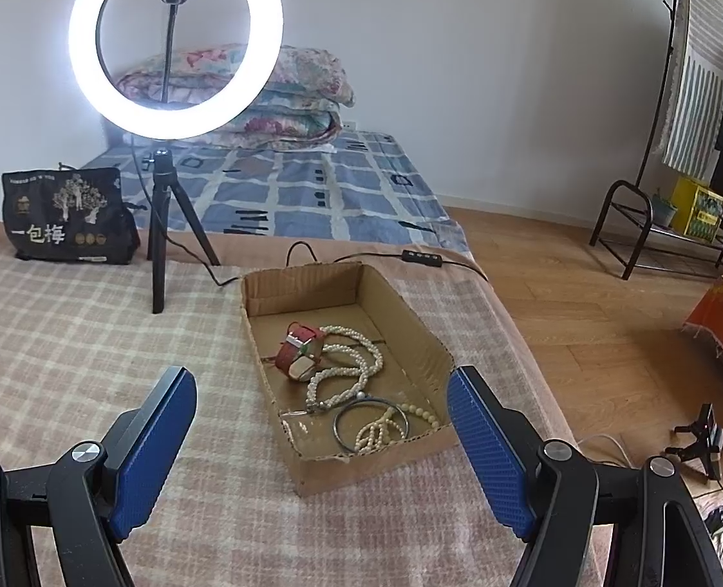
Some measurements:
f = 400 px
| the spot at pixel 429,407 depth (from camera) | 0.392 meters. |
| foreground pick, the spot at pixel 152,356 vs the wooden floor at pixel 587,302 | The spot at pixel 152,356. |
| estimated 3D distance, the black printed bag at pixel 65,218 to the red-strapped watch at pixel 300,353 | 0.424 meters. |
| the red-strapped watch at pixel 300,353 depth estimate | 0.374 meters. |
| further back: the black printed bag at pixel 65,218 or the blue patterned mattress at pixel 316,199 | The blue patterned mattress. |
